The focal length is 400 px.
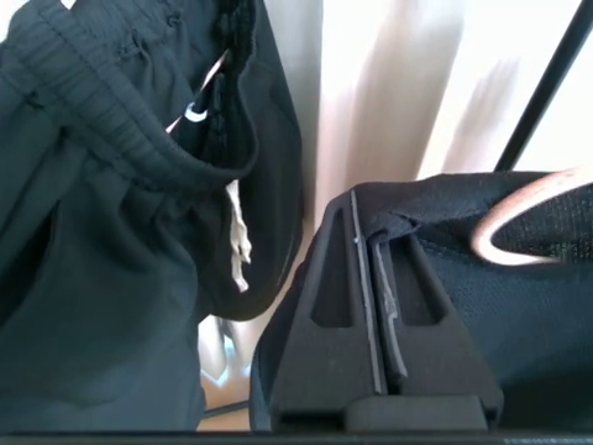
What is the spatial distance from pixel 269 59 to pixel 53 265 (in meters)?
0.29

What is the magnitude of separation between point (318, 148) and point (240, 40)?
25.4cm

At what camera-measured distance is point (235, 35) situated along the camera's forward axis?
0.35m

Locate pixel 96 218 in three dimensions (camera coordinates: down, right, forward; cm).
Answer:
(-0.2, -10.8, 22.8)

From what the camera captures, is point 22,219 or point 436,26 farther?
point 436,26

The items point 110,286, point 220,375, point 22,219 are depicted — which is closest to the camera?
point 22,219

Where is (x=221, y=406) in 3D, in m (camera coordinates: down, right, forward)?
(0.513, -0.207, 1.140)

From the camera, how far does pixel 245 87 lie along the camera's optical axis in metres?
0.37

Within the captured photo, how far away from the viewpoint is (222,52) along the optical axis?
0.35m

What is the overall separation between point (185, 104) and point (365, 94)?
31.8cm

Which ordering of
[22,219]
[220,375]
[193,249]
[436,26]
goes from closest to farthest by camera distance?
[22,219] < [193,249] < [436,26] < [220,375]

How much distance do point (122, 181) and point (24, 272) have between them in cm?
6.5

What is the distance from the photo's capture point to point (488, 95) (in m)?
0.59

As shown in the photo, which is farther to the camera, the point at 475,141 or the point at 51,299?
the point at 475,141

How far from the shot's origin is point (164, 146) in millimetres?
227

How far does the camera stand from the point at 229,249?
39.4 centimetres

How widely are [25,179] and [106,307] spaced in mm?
85

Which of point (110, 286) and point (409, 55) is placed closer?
point (110, 286)

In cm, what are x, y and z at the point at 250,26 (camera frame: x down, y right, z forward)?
(-16.8, -3.9, 34.8)

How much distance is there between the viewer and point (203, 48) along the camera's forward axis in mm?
338

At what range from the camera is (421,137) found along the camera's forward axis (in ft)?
2.26

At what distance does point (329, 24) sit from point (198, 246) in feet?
1.12

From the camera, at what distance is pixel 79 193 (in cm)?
21.6
